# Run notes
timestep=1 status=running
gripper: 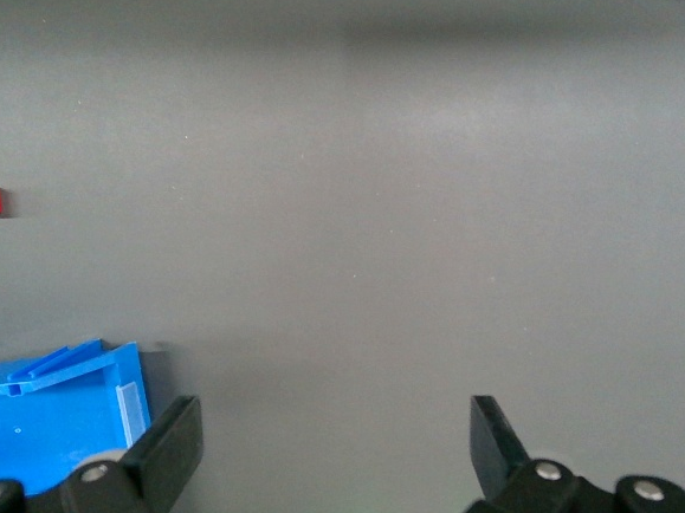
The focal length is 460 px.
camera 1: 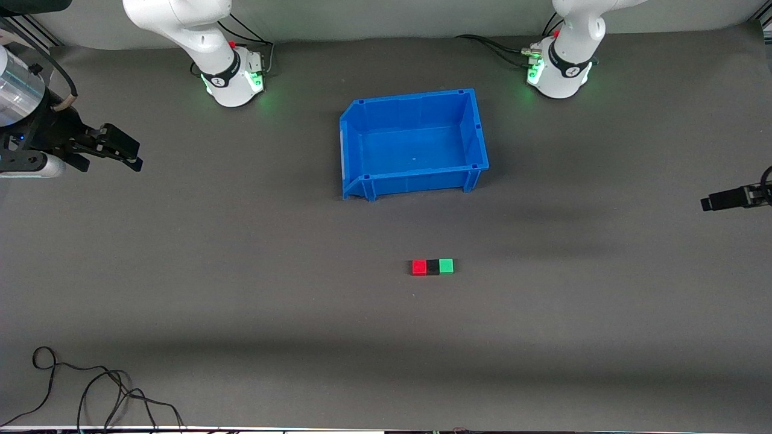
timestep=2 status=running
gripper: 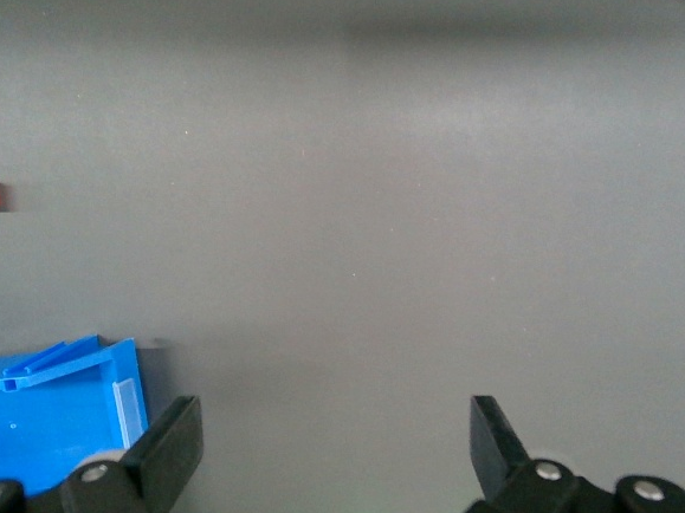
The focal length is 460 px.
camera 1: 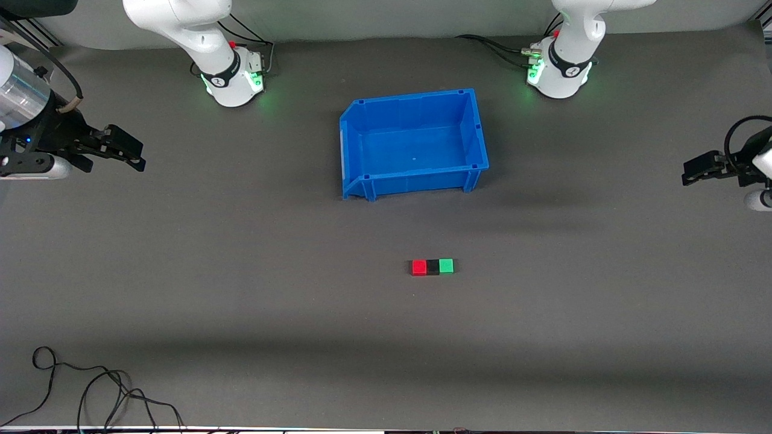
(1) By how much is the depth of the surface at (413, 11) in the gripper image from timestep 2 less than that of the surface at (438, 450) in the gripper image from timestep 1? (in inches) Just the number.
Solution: 3.7
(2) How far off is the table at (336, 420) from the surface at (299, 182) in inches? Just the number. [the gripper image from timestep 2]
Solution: 13.5
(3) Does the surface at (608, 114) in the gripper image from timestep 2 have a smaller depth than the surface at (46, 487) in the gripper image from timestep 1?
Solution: yes
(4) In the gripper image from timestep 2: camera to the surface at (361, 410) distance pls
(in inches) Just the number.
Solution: 25.9
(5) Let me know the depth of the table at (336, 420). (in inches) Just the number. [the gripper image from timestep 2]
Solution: 26.1
